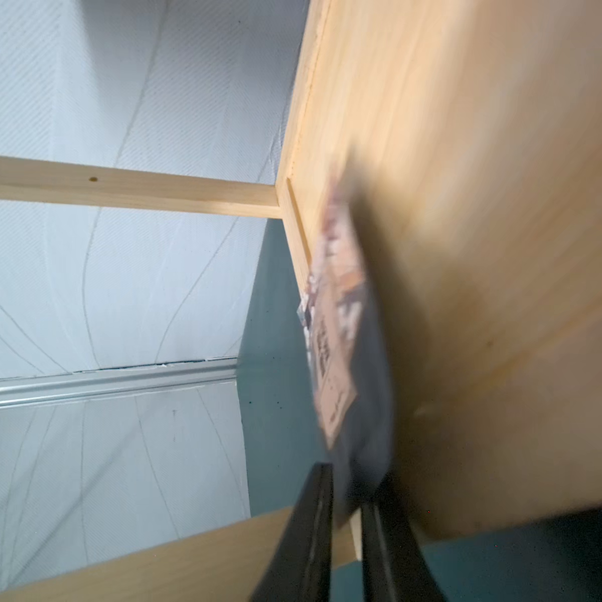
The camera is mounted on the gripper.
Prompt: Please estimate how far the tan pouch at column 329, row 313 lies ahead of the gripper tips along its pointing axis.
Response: 3.6 cm

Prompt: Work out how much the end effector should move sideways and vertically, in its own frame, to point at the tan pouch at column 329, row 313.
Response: 0.4 cm left and 3.1 cm up

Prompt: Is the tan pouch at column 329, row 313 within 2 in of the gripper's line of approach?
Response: yes

